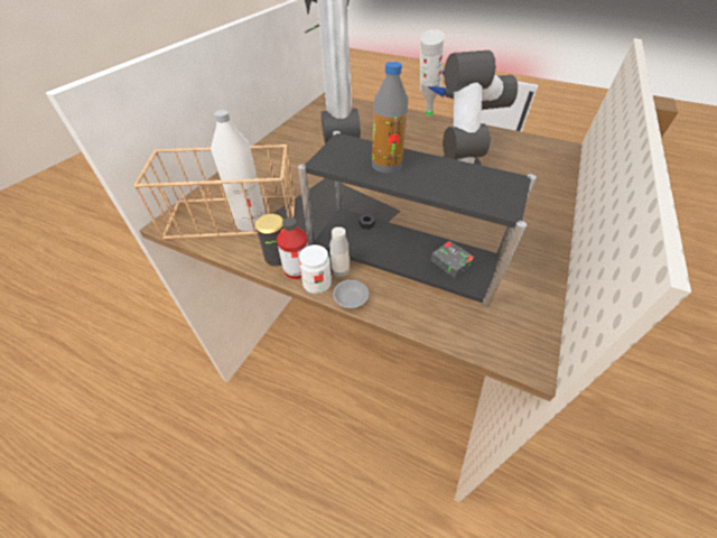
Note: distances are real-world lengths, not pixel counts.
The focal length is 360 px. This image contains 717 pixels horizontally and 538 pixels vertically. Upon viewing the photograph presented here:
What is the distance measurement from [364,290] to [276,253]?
23.4 centimetres

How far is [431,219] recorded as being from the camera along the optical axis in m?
1.034

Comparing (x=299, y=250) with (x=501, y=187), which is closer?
(x=501, y=187)

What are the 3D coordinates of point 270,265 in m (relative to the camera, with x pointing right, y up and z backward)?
(-0.221, 0.010, -0.900)

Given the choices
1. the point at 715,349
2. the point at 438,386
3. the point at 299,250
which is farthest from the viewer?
the point at 715,349

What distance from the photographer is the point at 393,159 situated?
2.416ft

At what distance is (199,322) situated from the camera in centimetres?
136.4

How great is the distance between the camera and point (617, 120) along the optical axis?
93.9 centimetres

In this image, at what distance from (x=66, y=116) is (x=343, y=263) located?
66.4cm

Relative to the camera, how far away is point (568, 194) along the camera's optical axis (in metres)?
1.117

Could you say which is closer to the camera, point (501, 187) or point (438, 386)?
point (501, 187)

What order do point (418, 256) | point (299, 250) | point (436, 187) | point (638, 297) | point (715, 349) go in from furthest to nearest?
point (715, 349), point (418, 256), point (299, 250), point (436, 187), point (638, 297)

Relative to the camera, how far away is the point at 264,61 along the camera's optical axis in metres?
1.231

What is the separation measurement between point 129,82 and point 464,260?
903 mm

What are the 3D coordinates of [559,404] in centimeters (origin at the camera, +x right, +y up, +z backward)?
(38.1, -25.6, -67.6)

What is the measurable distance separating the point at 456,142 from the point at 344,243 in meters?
0.527

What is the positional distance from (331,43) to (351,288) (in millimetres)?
698

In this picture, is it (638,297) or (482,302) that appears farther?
(482,302)

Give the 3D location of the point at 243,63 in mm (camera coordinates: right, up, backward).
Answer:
(-369, 660, -1147)

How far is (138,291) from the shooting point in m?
2.058

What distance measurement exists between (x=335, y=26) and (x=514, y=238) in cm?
76.9

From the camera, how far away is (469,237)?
98.3cm

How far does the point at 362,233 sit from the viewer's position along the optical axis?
3.178 ft
